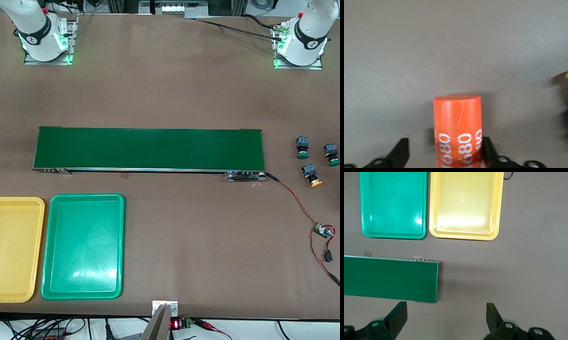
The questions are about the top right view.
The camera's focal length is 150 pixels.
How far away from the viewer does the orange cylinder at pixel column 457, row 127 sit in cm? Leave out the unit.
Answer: 12.6
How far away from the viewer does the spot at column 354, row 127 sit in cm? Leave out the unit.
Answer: 18.2
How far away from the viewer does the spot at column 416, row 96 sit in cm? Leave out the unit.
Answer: 17.1
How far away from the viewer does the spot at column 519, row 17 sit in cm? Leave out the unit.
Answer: 15.6
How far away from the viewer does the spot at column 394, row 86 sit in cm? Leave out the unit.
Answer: 17.4
